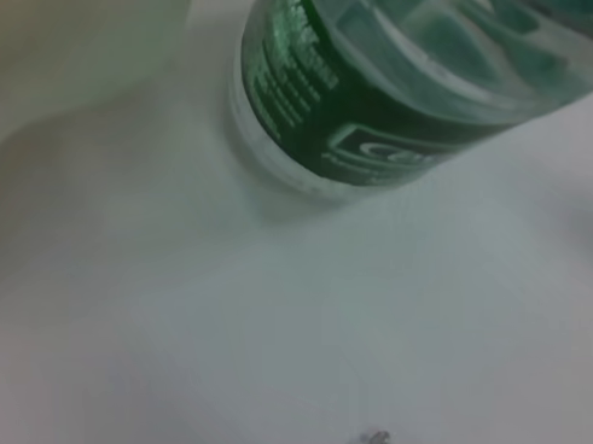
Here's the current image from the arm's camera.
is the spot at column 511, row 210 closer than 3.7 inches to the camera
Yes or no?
no

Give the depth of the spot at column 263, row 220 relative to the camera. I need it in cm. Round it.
approximately 20 centimeters

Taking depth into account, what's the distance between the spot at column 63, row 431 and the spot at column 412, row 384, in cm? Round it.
approximately 9 centimeters

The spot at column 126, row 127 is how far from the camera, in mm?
approximately 192 millimeters

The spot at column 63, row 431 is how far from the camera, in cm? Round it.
approximately 18 centimeters

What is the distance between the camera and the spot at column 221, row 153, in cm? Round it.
approximately 20 centimeters

